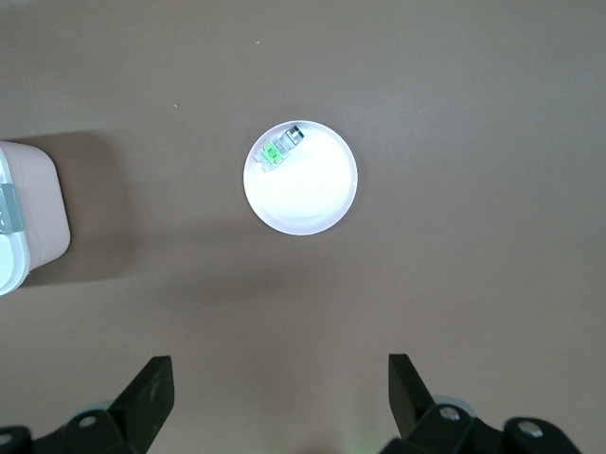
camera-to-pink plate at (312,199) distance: 61 cm
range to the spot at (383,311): 64 cm
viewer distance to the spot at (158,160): 61 cm
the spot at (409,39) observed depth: 57 cm
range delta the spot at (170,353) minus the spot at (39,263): 11 cm
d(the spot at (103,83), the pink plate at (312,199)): 39 cm
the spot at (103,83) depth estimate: 60 cm
